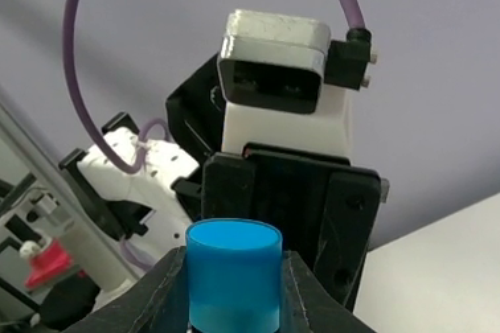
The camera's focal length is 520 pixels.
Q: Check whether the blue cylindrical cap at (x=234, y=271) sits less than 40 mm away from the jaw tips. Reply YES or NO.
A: YES
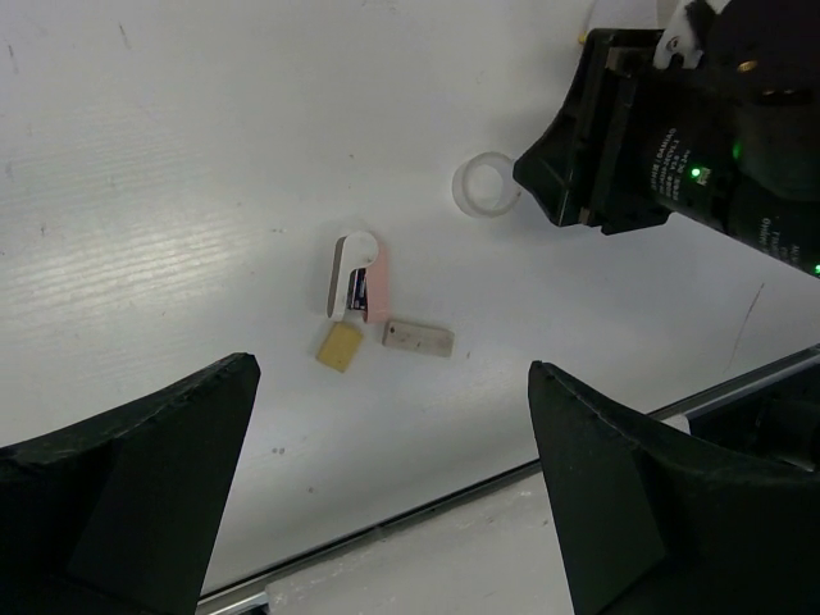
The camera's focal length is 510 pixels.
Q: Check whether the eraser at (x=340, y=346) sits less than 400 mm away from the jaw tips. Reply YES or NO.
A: YES
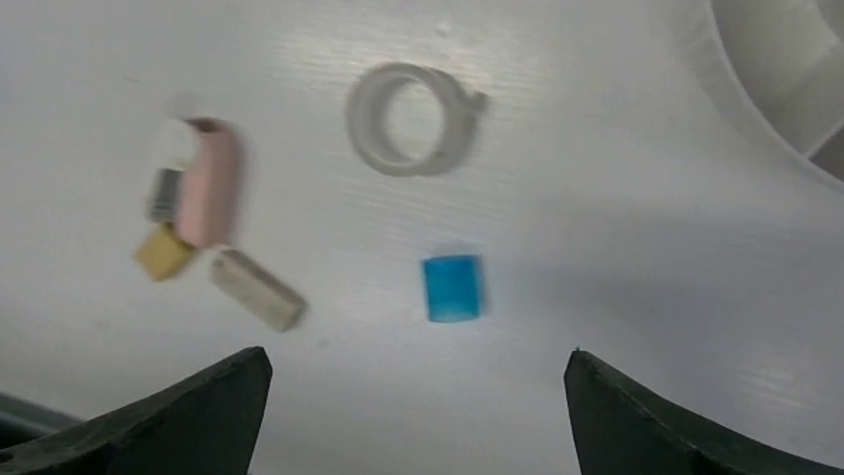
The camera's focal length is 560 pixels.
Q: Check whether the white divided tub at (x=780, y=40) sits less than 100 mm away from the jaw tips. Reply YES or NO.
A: NO
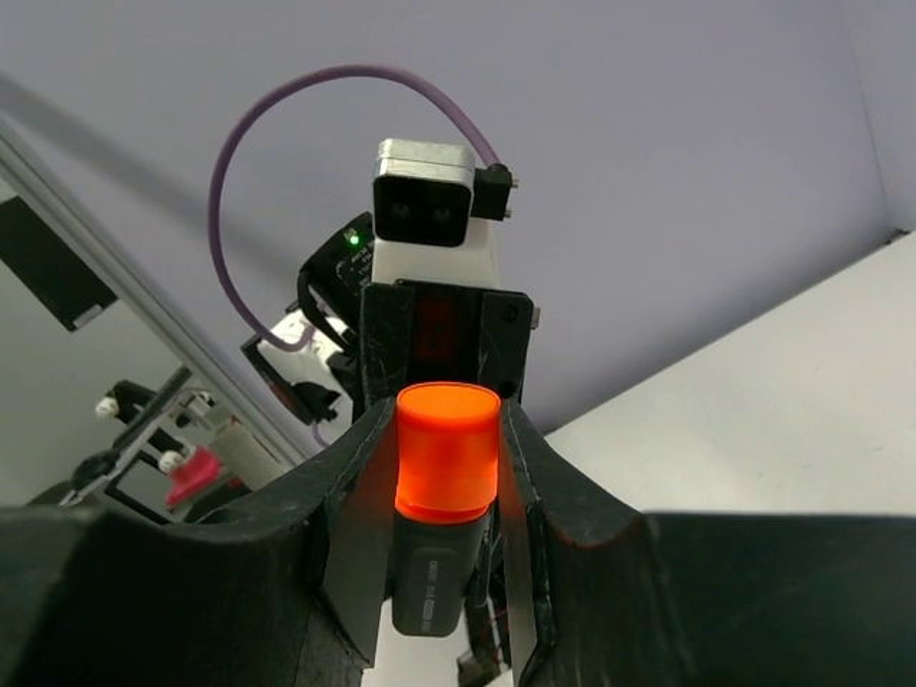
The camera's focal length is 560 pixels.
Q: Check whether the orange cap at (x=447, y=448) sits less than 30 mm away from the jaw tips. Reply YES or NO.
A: YES
